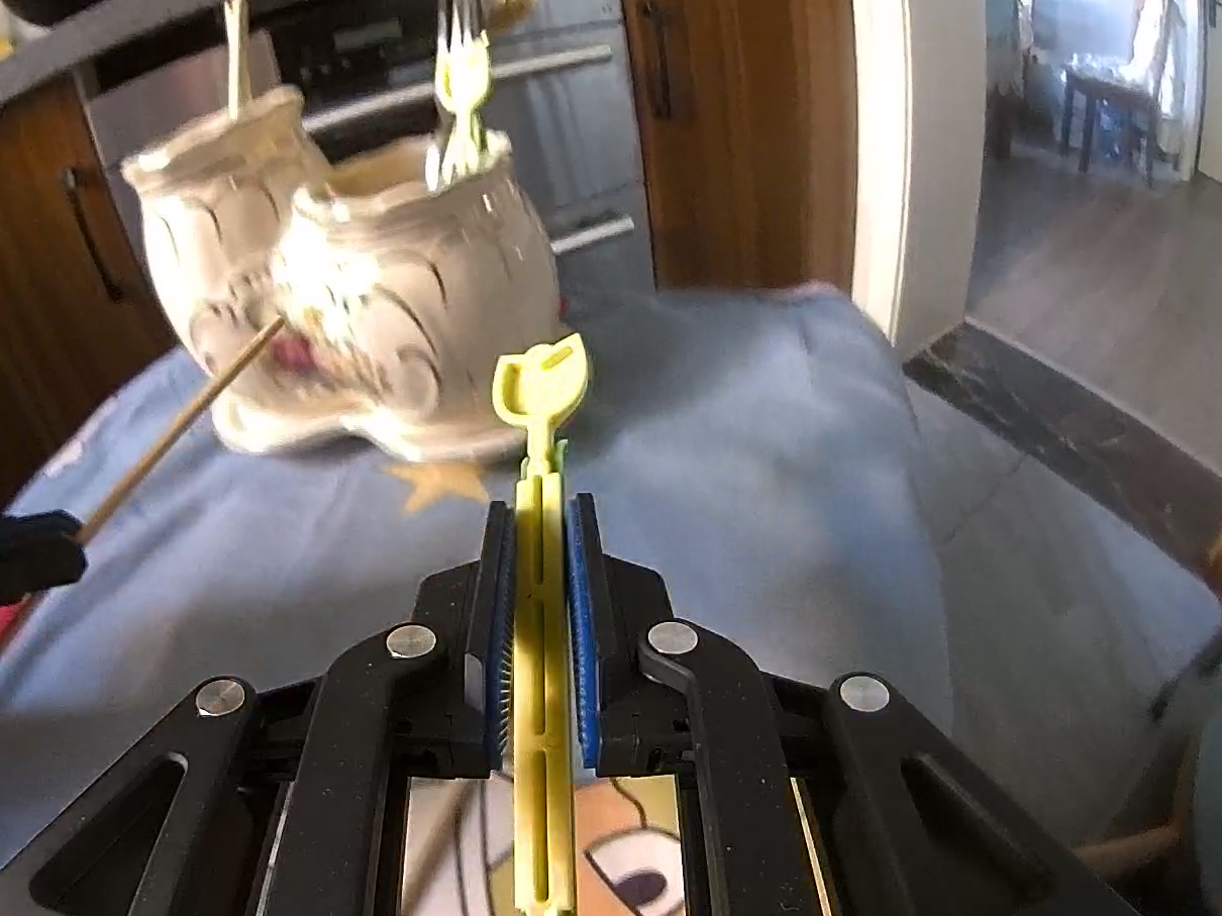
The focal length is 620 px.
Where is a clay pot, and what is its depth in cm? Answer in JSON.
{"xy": [405, 291], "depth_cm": 19.4}
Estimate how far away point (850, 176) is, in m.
0.928
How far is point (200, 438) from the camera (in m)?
0.292
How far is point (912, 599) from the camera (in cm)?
16.0
